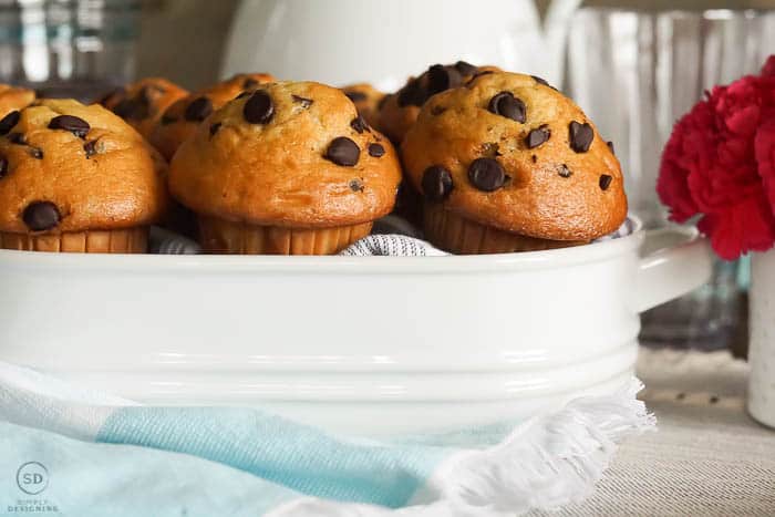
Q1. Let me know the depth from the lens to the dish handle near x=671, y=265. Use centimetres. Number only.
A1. 58.7

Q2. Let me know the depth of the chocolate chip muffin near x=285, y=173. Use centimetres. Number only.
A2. 52.6

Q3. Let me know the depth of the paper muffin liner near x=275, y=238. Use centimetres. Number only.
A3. 53.7

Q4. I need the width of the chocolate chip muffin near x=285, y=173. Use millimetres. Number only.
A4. 74

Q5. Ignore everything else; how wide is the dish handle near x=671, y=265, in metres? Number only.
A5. 0.035

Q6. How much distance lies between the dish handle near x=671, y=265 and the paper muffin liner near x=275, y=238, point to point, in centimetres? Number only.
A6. 14.7

